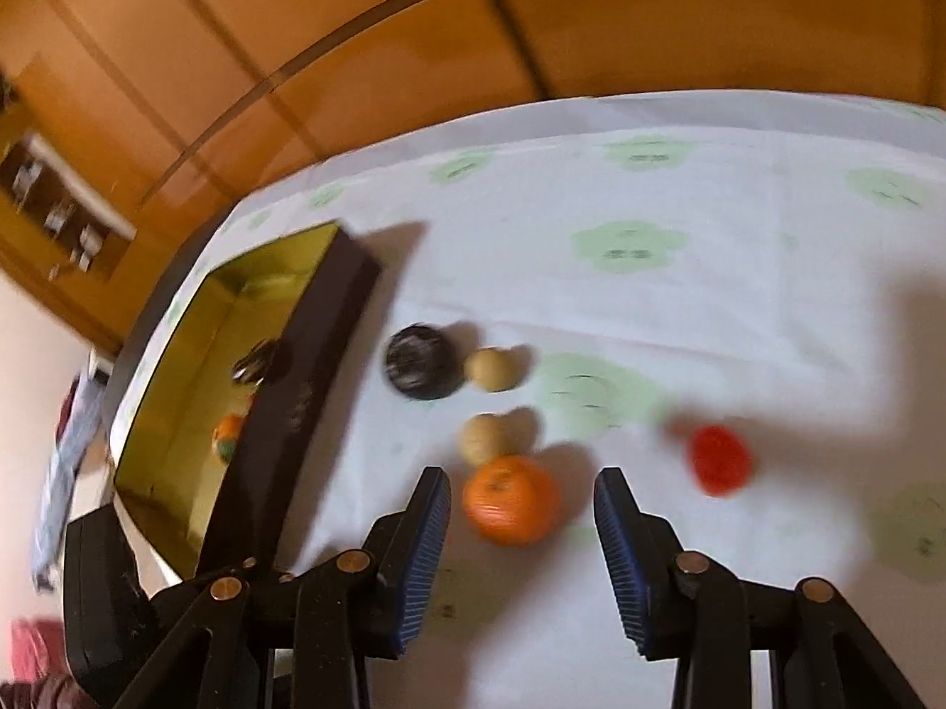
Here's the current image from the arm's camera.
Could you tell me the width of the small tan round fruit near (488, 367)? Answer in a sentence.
The width of the small tan round fruit near (488, 367) is 2.8cm.
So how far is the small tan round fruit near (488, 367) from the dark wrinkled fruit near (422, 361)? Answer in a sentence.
The direct distance between the small tan round fruit near (488, 367) and the dark wrinkled fruit near (422, 361) works out to 4.0cm.
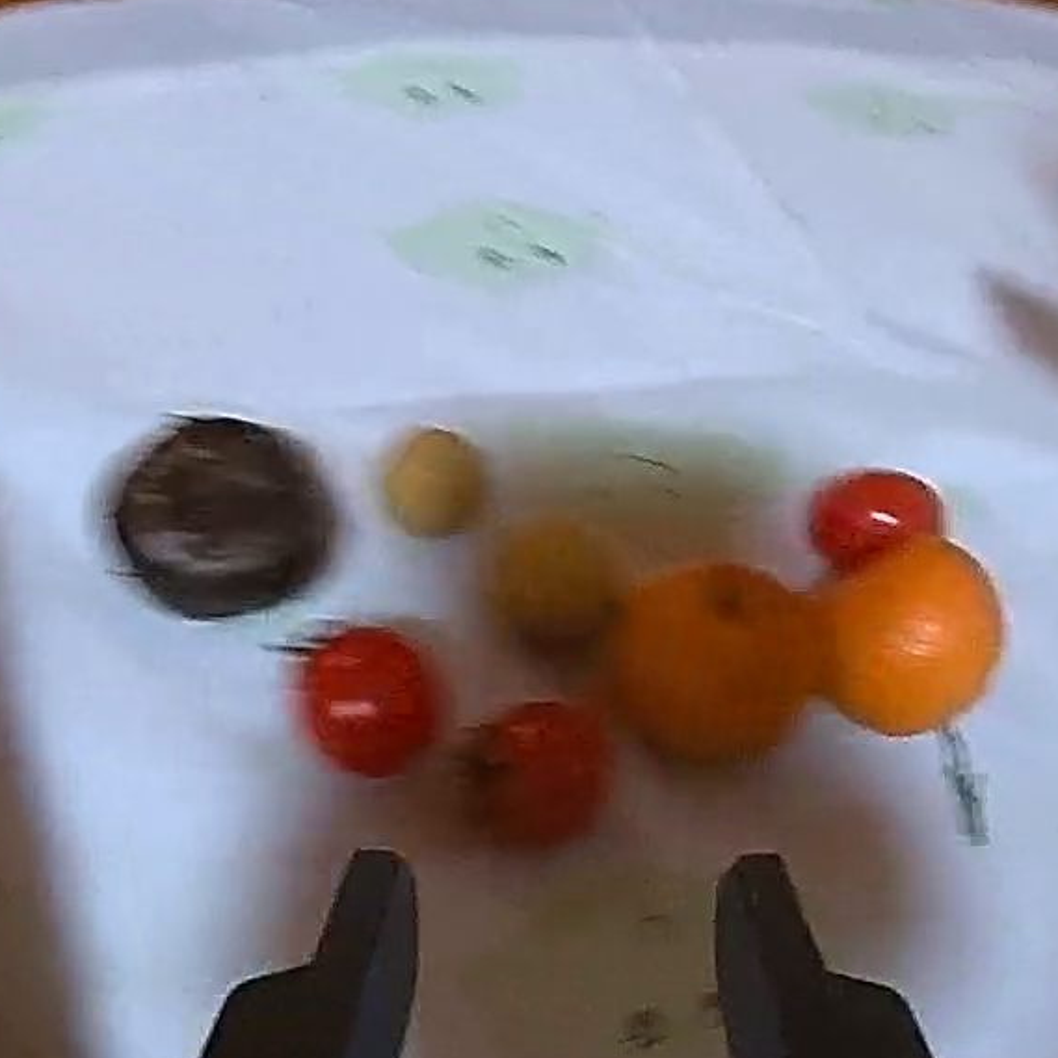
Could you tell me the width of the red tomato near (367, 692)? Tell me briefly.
The width of the red tomato near (367, 692) is 2.5cm.
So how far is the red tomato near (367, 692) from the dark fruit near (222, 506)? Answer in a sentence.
The direct distance between the red tomato near (367, 692) and the dark fruit near (222, 506) works out to 5.1cm.
